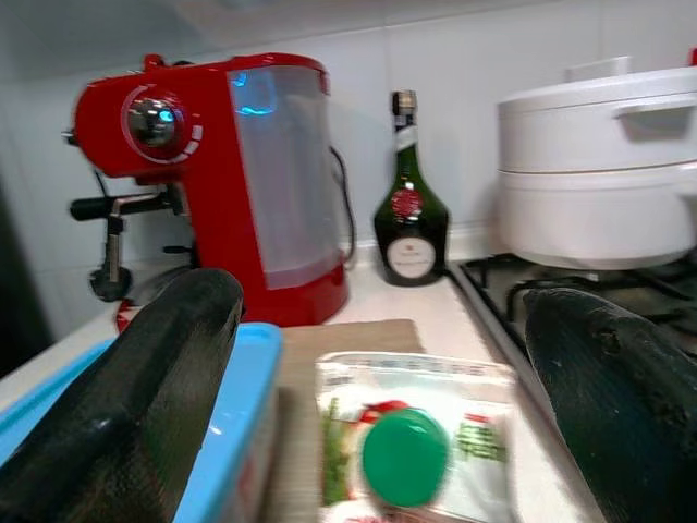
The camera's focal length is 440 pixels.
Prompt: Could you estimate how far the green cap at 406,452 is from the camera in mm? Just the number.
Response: 149

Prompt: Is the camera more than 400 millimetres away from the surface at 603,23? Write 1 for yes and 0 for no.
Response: 1

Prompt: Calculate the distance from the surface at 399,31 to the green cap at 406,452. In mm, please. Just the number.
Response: 603

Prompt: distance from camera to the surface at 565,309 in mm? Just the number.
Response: 84

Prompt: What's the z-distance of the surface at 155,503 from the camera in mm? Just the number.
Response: 65

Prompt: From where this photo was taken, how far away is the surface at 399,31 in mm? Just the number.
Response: 613

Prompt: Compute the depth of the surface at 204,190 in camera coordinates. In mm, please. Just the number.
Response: 452

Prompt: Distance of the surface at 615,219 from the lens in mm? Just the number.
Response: 403

